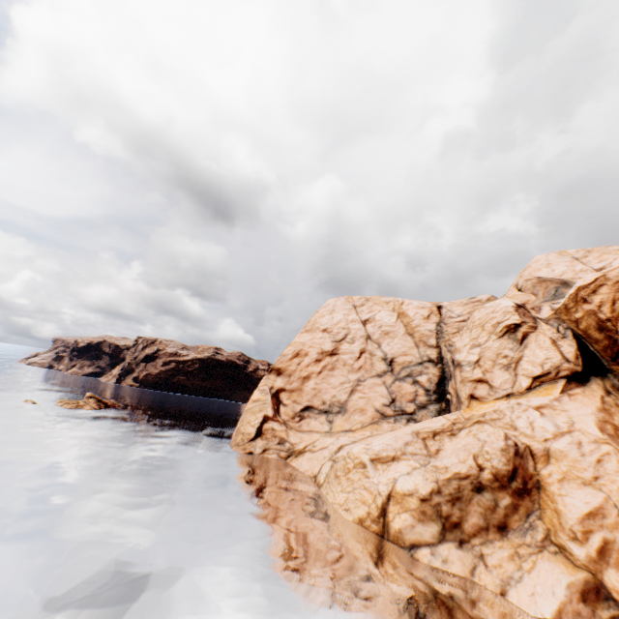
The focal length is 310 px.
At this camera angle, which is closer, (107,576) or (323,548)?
(107,576)

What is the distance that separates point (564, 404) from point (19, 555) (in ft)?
121

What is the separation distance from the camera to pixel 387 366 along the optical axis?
49562mm

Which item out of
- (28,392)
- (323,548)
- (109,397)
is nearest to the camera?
(323,548)

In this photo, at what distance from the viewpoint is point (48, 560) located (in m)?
14.0

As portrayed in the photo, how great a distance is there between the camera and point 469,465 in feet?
73.3

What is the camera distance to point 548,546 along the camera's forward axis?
1811cm

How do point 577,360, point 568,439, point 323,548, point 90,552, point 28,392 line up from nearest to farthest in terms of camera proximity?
1. point 90,552
2. point 323,548
3. point 568,439
4. point 577,360
5. point 28,392

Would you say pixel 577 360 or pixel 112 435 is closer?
pixel 577 360

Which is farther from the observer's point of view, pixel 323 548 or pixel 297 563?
pixel 323 548

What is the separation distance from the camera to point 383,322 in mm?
55031

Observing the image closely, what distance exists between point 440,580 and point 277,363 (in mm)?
38119

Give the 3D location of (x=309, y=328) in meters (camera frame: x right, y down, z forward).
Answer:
(0.09, 3.54, 58.16)

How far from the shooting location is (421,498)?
2156 centimetres

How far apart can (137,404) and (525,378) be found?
63.8 metres

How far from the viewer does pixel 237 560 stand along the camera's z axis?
53.0ft

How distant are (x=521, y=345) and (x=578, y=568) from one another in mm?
20457

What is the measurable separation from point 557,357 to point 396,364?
72.9ft

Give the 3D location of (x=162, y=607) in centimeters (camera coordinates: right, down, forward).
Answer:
(-588, 1189, 1233)

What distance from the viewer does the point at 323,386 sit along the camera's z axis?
163ft

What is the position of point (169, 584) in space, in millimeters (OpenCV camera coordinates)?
(-6160, 12127, 13641)

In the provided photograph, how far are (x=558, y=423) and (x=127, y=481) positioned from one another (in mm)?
33583

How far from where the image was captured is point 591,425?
23.6 m
